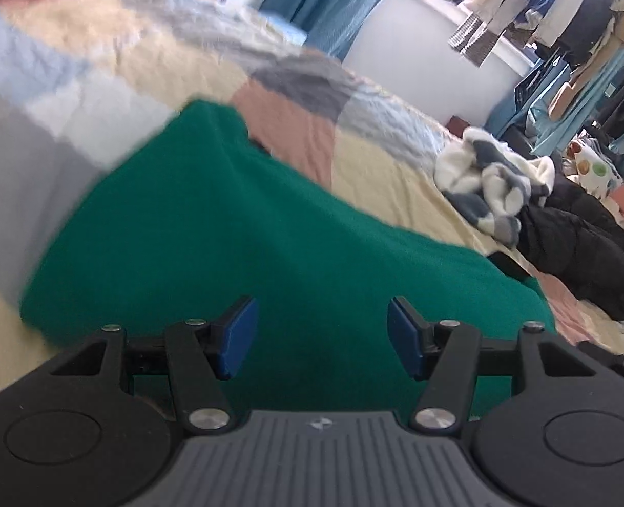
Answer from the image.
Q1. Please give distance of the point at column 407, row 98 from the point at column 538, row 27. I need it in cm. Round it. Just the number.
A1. 130

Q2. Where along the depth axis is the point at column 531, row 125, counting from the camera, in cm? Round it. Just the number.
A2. 192

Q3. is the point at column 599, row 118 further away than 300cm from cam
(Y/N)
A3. N

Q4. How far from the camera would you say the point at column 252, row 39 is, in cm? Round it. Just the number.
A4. 76

